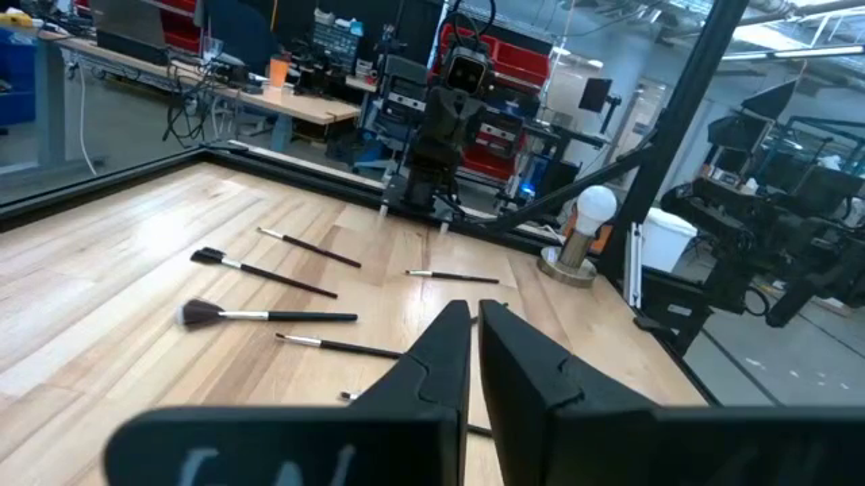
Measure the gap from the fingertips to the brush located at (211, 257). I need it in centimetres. about 42.5 cm
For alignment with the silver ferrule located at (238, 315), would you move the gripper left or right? left
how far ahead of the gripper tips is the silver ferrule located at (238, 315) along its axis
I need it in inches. about 9.5 in
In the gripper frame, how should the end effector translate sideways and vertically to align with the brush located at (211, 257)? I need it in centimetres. left by 24.7 cm, down by 11.1 cm
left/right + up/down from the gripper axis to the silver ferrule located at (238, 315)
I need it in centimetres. left by 18.4 cm, down by 13.2 cm
